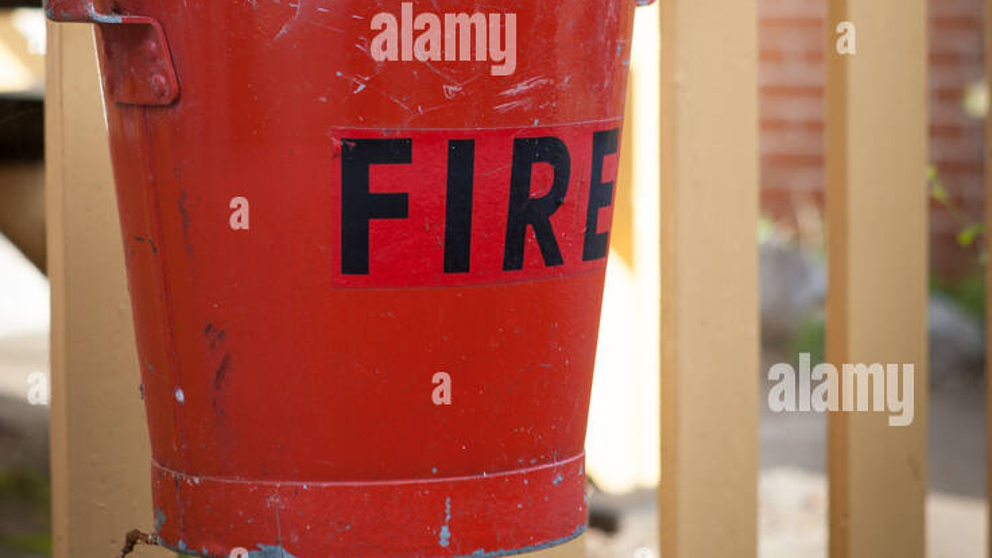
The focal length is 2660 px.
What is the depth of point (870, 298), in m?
1.780
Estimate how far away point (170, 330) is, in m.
1.324
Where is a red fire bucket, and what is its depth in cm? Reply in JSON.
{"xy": [359, 185], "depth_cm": 127.5}
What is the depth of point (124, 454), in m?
1.545
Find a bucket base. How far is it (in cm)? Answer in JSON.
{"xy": [369, 515], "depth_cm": 130.1}
